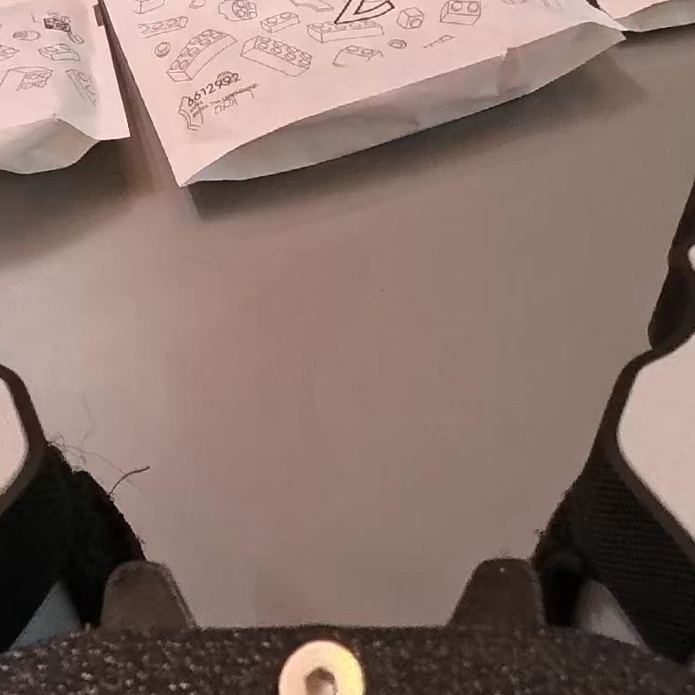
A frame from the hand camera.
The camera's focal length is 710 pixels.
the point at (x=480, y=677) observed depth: 5.7 centimeters.
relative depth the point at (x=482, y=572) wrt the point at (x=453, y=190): -20.3 centimeters.
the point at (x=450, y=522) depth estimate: 22.3 centimeters.
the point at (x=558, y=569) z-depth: 22.1 centimeters.
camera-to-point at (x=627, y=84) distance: 29.6 centimeters.
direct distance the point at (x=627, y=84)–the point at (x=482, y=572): 28.9 centimeters.
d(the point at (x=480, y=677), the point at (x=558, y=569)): 17.5 centimeters.
